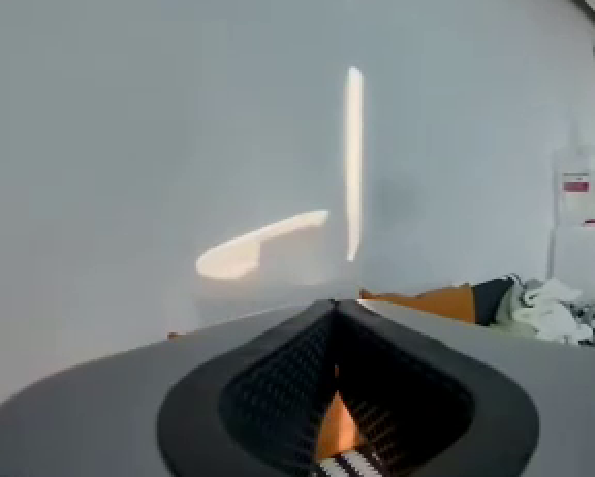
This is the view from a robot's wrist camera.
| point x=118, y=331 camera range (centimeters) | 69.4 |
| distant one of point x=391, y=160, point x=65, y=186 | point x=391, y=160 |
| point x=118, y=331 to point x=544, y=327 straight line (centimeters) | 135.7 |
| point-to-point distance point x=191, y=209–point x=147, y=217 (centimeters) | 9.5 |
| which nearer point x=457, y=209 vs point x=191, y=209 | point x=191, y=209 |
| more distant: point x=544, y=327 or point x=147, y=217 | point x=544, y=327 |
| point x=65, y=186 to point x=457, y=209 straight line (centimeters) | 115.5 |
